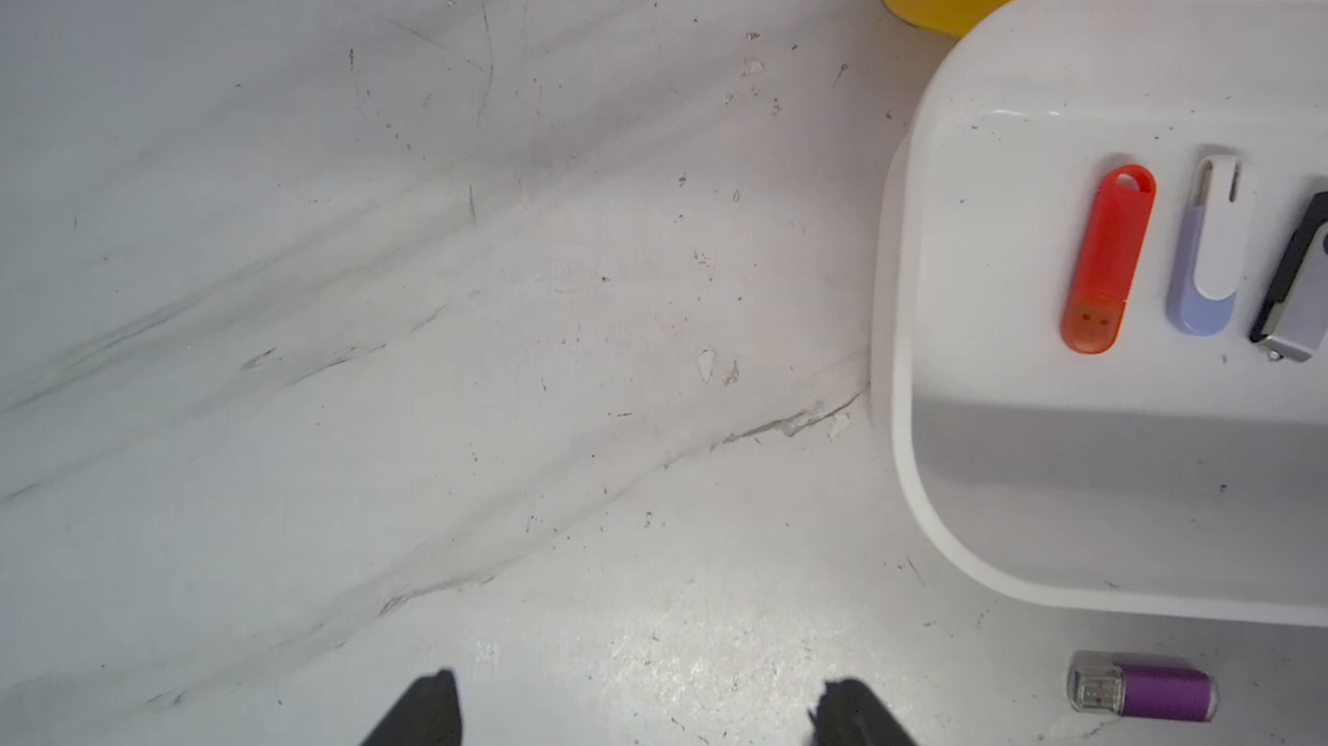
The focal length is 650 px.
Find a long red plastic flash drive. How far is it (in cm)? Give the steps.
Pixel: (1108, 262)
Edges: (1081, 352), (1135, 165)
Size in pixels = sqrt((1135 - 1081)^2 + (352 - 165)^2) = 195 px
Real size ≈ 6.8 cm
Depth = focal length * real size / size in pixels = 650 * 6.8 / 195 = 22.7 cm
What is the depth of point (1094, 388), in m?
0.24
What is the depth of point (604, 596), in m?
0.26
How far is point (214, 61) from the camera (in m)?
0.26
